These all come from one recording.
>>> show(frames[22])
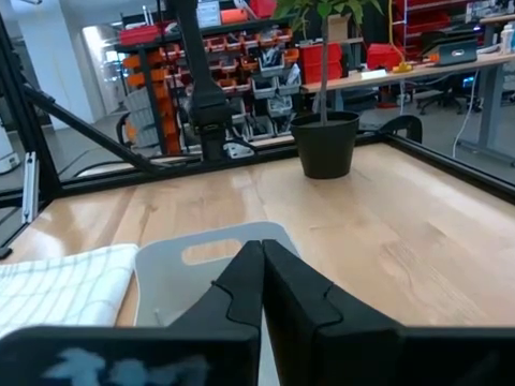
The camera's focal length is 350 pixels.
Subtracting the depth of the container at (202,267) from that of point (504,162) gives 2.5 meters.
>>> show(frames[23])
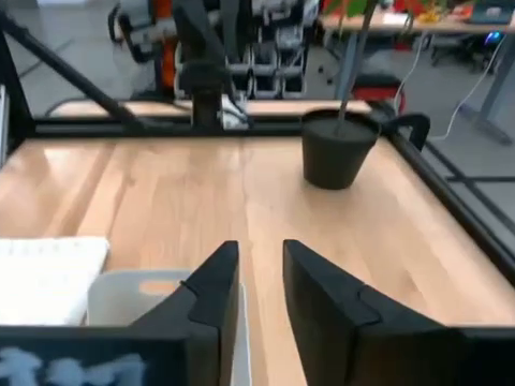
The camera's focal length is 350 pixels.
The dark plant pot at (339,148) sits 0.5 meters from the camera.
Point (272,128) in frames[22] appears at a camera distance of 2.5 meters.
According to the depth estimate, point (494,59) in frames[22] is 2.5 meters from the camera.
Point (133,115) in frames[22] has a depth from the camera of 2.9 meters.
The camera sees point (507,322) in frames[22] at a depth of 0.3 meters.
